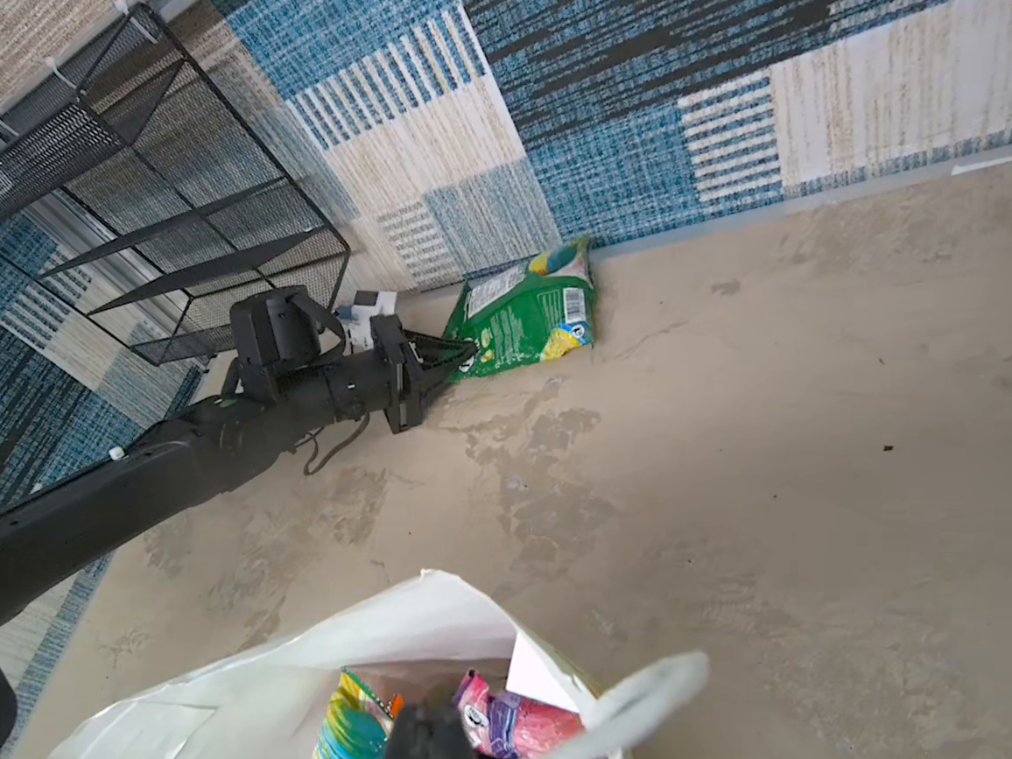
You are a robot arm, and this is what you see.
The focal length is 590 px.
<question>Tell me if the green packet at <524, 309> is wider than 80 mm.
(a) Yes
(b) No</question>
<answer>(a)</answer>
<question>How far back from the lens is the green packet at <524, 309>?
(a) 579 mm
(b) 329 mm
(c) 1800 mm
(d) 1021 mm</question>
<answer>(a)</answer>
